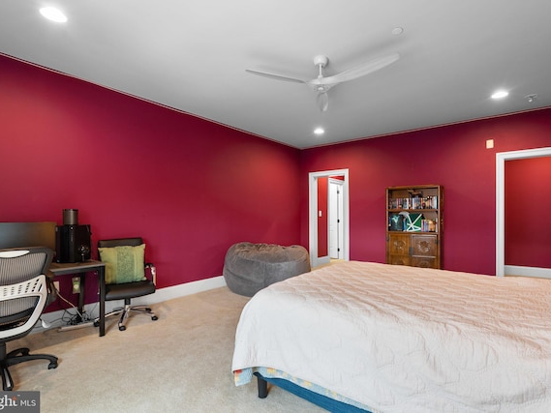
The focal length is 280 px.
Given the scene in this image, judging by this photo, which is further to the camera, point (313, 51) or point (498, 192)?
point (498, 192)

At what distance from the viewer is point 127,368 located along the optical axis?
2274 mm

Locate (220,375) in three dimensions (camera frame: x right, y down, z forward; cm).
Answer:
(-43, 132, 216)

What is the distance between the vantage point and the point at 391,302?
1.70 m

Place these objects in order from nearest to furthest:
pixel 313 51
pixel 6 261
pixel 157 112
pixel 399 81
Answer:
pixel 6 261 < pixel 313 51 < pixel 399 81 < pixel 157 112

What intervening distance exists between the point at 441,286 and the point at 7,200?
4.05m

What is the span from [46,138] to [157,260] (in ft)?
6.34

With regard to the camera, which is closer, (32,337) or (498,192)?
(32,337)

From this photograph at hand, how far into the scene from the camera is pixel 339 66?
282 cm

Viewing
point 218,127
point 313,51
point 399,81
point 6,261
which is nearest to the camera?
point 6,261

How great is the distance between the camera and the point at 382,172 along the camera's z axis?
5320 millimetres

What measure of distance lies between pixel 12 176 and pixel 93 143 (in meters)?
0.84

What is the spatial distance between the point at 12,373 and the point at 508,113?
6.55 meters

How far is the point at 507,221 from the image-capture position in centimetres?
542

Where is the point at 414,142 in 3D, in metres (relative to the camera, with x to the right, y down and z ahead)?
(2.56, -1.17, 4.98)

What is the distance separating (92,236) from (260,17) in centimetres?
303

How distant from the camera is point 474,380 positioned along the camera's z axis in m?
1.18

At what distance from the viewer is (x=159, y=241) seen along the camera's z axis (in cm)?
399

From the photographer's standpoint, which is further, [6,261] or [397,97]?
[397,97]

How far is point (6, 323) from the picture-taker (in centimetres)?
205

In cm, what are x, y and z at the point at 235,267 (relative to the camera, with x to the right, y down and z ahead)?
(-61, 94, 428)

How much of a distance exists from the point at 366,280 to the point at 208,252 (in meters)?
2.98

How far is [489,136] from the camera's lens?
4288 mm
